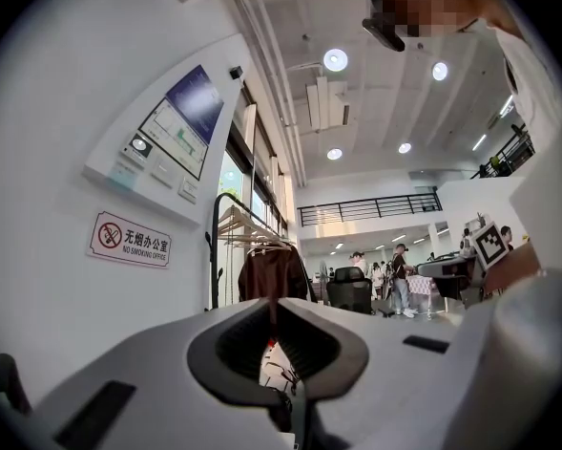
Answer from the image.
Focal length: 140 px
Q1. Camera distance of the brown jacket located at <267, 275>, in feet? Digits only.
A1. 3.7

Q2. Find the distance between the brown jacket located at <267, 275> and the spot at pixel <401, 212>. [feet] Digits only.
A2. 20.0

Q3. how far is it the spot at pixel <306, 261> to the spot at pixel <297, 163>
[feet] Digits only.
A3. 12.3

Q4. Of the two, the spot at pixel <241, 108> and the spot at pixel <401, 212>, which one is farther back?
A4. spot at pixel <401, 212>

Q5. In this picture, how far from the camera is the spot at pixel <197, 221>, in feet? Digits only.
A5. 1.7

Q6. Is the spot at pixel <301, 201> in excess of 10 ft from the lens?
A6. Yes.

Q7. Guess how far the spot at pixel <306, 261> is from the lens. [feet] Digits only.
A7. 18.6

